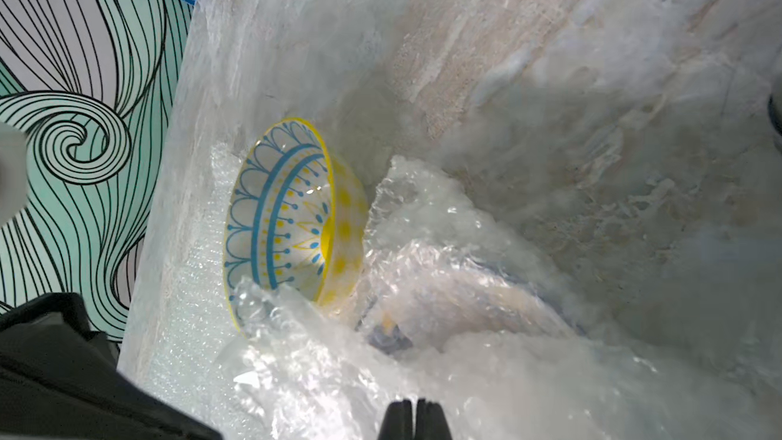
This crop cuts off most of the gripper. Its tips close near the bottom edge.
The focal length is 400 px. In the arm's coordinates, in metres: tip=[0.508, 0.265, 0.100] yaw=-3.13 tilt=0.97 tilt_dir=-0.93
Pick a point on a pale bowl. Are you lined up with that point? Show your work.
Pale bowl: pixel (286, 216)
Spot straight below the gripper: (554, 381)
Gap right in the picture ≈ -0.171 m
Gap up in the picture ≈ 0.085 m
Picture right, in the arm's axes = (cos(yaw), sin(yaw)) = (cos(-3.13), sin(-3.13)) = (-1.000, -0.012)
Picture up, in the arm's axes = (-sin(yaw), cos(yaw)) = (0.012, -1.000)
Move = gap right × picture right + gap up × picture up = -0.171 × (-1.000, -0.012) + 0.085 × (0.012, -1.000) = (0.172, -0.083) m
New position = tip + move = (0.508, 0.265) + (0.172, -0.083) = (0.680, 0.182) m
Distance to move = √(0.172² + (-0.083)²) = 0.191 m
Lined up (within 0.02 m)? 0.191 ≥ 0.02, so no
